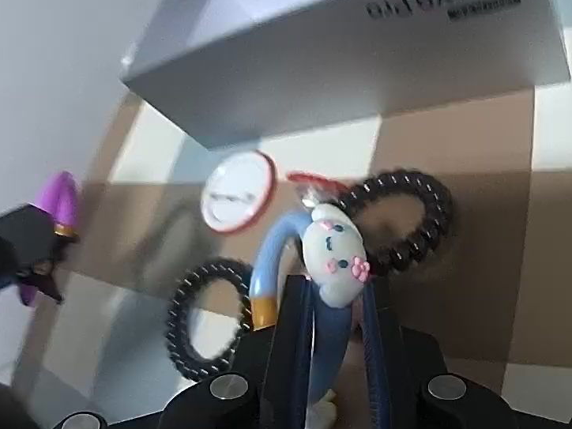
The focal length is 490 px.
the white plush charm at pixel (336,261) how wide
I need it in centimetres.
1.5 centimetres.

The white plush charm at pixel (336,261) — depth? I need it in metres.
0.112 metres.

